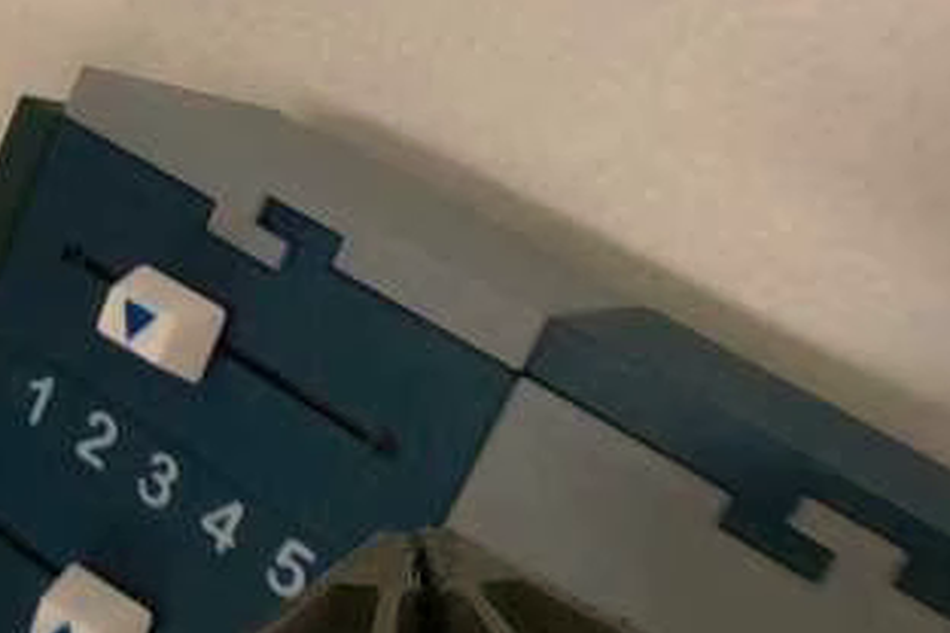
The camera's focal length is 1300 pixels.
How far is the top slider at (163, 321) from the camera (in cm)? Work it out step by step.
Real span ≈ 2.0 cm
Edge pixels: (106, 293), (215, 347)
Span in pixels = √((215 - 106)² + (347 - 293)²) = 122 px
Depth = focal length · real span / span in pixels = 1300 · 2.0 / 122 = 21.3 cm
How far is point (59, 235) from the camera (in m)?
0.240
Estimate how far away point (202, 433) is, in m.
0.229
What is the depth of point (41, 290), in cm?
24.3
